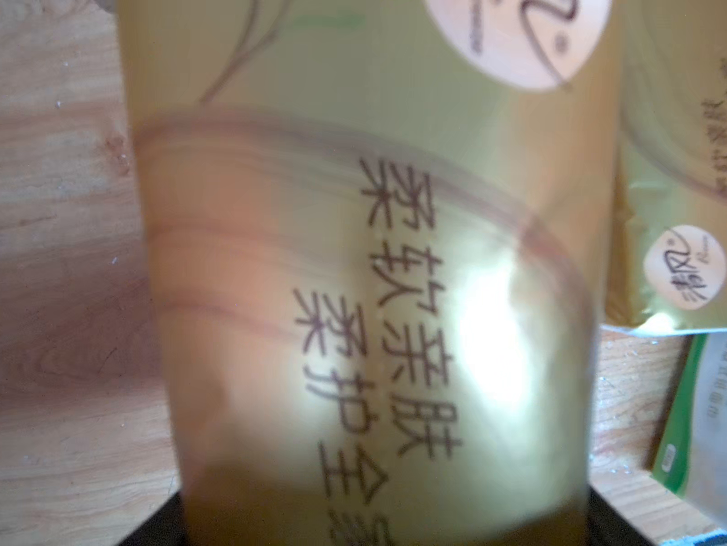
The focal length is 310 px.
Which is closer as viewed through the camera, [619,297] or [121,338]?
[619,297]

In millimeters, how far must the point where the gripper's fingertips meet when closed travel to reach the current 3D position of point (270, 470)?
54

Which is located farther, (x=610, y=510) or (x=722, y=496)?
(x=722, y=496)

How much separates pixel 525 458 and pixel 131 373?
22.3 centimetres

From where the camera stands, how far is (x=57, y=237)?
200 mm

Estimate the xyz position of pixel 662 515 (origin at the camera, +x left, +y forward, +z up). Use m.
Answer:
(-0.190, 0.184, -0.144)

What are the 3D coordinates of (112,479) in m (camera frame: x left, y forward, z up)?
(0.148, 0.195, -0.114)

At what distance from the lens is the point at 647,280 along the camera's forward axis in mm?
119

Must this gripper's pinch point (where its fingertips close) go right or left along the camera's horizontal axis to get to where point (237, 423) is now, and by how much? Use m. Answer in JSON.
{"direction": "left", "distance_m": 0.027}

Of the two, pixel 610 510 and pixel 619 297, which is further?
pixel 619 297

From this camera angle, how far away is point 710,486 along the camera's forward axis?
0.489 feet

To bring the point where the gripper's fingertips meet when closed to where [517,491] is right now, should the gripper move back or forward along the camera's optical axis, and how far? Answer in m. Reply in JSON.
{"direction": "back", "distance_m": 0.045}

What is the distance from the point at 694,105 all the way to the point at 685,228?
5.1 centimetres

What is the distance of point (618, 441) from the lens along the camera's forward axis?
0.609 ft

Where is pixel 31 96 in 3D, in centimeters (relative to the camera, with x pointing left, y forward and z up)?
(20.6, 20.4, 10.3)

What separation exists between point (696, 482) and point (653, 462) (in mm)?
30

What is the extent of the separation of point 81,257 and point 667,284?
1.011 feet

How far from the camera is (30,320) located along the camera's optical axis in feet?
0.65

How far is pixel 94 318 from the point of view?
198 millimetres

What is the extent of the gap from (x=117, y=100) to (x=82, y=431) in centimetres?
19.1

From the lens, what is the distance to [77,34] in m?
0.20

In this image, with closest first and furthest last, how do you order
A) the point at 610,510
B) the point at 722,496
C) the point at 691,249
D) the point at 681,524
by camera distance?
1. the point at 610,510
2. the point at 691,249
3. the point at 722,496
4. the point at 681,524

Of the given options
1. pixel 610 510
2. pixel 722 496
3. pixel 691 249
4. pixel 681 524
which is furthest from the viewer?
pixel 681 524

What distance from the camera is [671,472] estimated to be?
167 mm

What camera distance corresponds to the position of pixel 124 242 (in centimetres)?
19.9

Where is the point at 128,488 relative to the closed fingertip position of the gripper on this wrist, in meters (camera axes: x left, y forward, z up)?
(0.146, 0.099, -0.072)

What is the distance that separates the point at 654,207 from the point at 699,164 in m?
0.03
